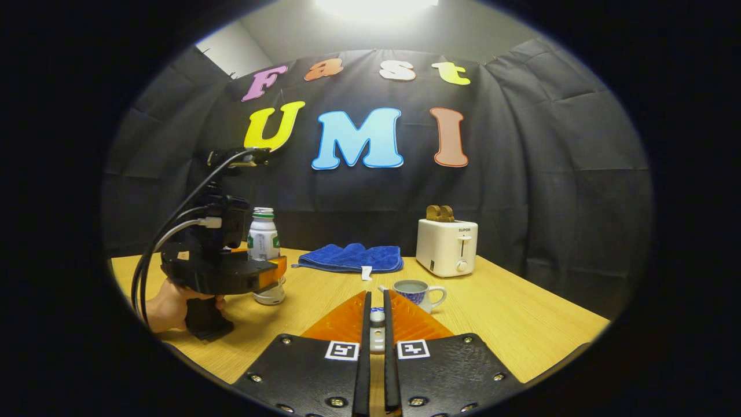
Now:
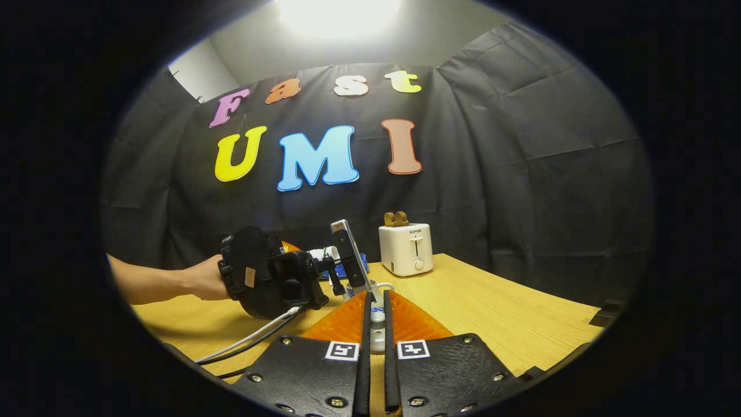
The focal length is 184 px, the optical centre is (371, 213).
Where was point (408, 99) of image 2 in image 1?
[457, 91]
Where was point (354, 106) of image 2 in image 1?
[400, 91]
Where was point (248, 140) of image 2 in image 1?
[283, 114]
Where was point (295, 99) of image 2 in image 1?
[337, 78]
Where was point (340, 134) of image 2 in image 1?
[385, 116]
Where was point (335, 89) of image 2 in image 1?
[380, 72]
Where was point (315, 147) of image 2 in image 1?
[357, 127]
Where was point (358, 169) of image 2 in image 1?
[402, 155]
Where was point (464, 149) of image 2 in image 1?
[512, 149]
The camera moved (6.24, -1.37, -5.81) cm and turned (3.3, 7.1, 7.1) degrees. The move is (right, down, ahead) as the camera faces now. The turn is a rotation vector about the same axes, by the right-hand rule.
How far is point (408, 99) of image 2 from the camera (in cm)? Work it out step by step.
Same point in image 1: (457, 91)
Lens distortion: too large to triangulate
Depth ≈ 81.9 cm
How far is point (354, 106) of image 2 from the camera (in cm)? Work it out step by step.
Same point in image 1: (400, 91)
Lens distortion: too large to triangulate
Depth ≈ 79.5 cm
